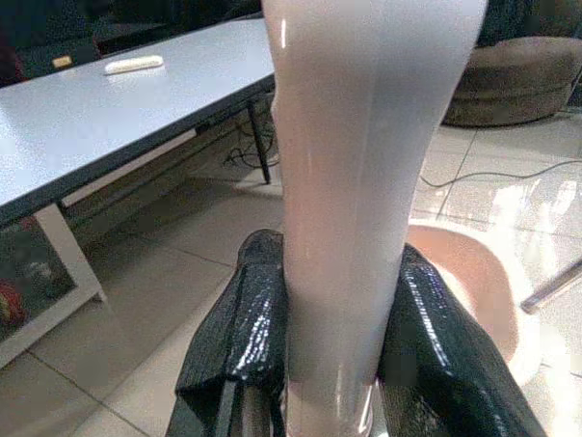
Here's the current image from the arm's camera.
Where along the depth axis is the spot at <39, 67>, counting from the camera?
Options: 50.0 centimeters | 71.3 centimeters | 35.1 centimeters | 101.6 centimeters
101.6 centimeters
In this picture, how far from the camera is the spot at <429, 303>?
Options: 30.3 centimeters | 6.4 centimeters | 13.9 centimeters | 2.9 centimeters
6.4 centimeters
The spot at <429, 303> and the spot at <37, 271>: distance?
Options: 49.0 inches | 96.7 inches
49.0 inches
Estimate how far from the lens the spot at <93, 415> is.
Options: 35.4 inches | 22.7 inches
35.4 inches
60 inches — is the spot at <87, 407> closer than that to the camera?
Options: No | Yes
Yes
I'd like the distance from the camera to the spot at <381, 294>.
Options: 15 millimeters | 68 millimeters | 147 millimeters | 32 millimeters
68 millimeters
